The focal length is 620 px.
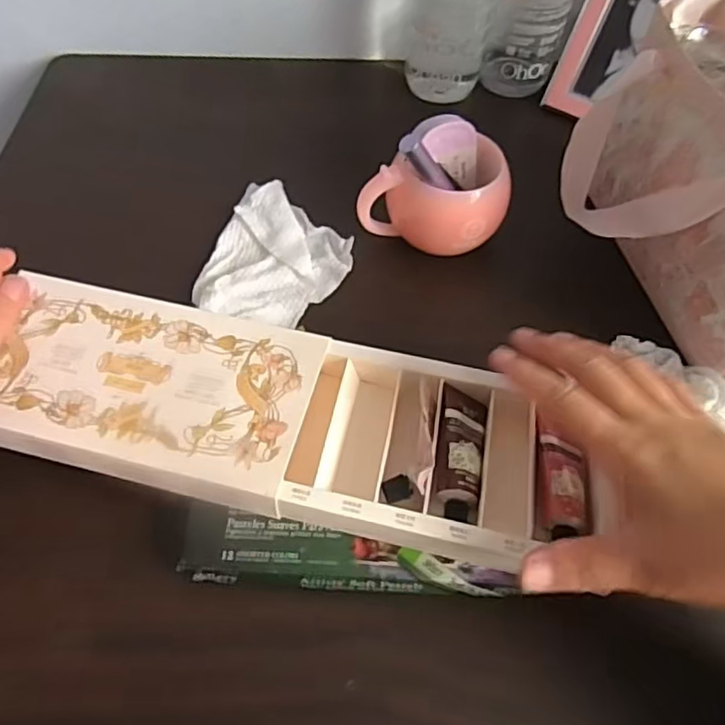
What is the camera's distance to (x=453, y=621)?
33.1 cm

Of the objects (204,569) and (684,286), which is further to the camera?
(684,286)

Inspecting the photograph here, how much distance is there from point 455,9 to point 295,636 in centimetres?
48.4

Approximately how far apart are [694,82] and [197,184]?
450 millimetres

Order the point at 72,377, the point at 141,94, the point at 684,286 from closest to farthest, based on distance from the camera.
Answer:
the point at 72,377, the point at 684,286, the point at 141,94

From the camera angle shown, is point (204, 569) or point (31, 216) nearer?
point (204, 569)

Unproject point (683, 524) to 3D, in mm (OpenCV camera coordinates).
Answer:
(128, 63, 258)

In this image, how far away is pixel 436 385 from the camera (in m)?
0.365

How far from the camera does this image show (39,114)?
21.06 inches

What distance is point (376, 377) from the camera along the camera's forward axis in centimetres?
37.4

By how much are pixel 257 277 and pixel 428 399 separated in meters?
0.162

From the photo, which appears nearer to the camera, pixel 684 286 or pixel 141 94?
pixel 684 286

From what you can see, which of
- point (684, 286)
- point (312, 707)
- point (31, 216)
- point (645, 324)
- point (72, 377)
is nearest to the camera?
point (312, 707)

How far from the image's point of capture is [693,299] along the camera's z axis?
15.79 inches

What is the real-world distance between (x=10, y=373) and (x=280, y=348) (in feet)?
0.509

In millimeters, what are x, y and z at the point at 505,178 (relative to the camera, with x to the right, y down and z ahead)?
(102, -133, 433)

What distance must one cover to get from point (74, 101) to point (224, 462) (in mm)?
409

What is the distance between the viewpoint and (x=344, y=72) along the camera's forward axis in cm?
63.1

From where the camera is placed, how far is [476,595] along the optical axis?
0.334 metres

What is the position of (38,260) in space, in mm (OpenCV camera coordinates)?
(-285, -92, 536)

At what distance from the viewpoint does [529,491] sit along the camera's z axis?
0.329 m

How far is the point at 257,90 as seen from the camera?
0.610 meters

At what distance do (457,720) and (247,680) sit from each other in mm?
101
